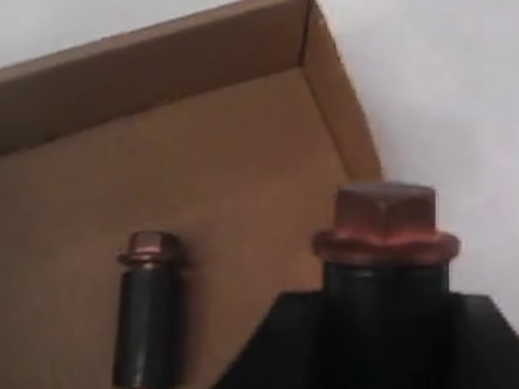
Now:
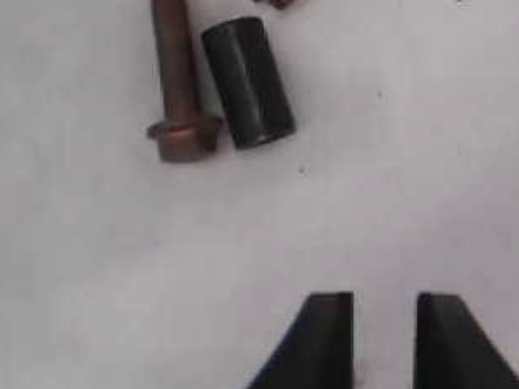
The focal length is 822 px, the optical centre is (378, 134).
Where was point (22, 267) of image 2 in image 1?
out of view
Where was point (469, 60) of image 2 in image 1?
out of view
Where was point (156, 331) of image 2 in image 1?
out of view
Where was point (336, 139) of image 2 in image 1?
out of view
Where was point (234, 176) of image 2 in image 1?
out of view
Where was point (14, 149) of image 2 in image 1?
out of view
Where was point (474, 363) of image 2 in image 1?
on the gripper
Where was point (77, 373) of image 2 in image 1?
out of view
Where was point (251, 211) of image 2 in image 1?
out of view
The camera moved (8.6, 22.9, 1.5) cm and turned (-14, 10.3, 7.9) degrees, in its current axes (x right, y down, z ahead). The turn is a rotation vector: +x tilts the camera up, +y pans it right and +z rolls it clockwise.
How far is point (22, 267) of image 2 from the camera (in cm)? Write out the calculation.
In image 1: out of view, so can't triangulate
Estimated depth ≈ 21.0 cm
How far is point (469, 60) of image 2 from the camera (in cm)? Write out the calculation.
In image 1: out of view, so can't triangulate
Estimated depth ≈ 26.6 cm
